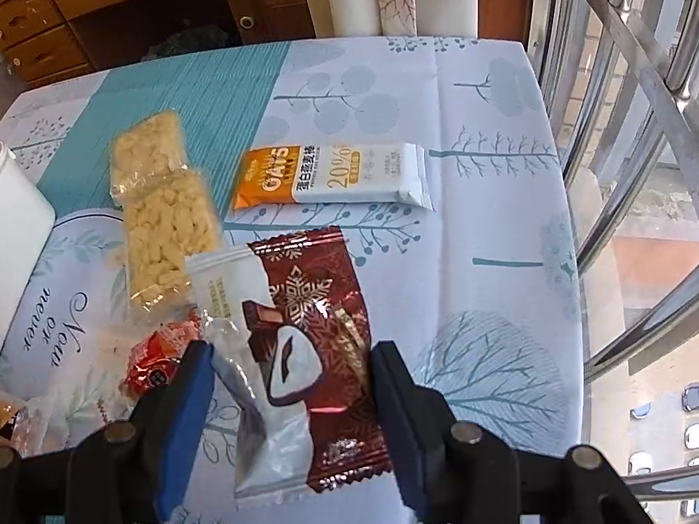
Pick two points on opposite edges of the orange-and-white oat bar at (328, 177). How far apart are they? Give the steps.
Physical span ≈ 12.1 cm
Edge pixels: (237, 179), (425, 175)
Apparent span = √((425 - 237)² + (179 - 175)²) = 188 px
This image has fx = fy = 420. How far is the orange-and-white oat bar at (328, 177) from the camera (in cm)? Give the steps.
Depth = focal length · physical span / apparent span = 420 · 12.1 / 188 = 27.0 cm
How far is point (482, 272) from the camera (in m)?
0.223
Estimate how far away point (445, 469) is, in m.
0.069
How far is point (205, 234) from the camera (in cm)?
23.9
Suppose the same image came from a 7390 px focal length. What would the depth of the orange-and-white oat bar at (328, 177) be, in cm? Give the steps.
Depth = focal length · physical span / apparent span = 7390 · 12.1 / 188 = 475.6 cm
